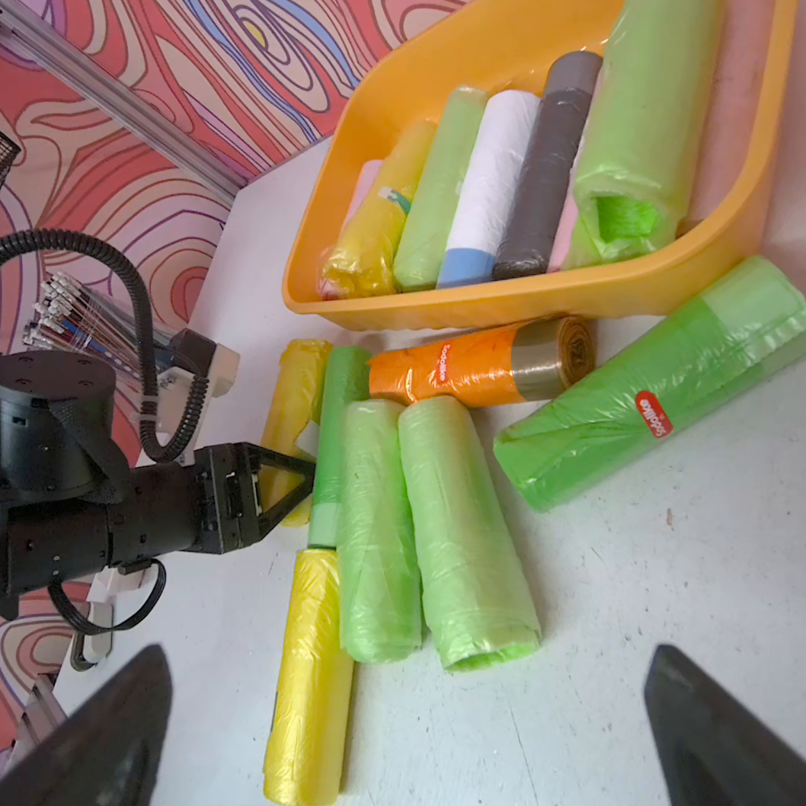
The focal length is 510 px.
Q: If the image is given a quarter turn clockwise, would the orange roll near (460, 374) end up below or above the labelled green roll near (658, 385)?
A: above
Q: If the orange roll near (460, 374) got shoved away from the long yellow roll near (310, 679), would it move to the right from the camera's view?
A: yes
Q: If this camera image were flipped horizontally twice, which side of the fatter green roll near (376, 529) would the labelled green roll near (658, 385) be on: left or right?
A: right
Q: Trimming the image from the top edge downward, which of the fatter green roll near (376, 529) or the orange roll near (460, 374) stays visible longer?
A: the fatter green roll
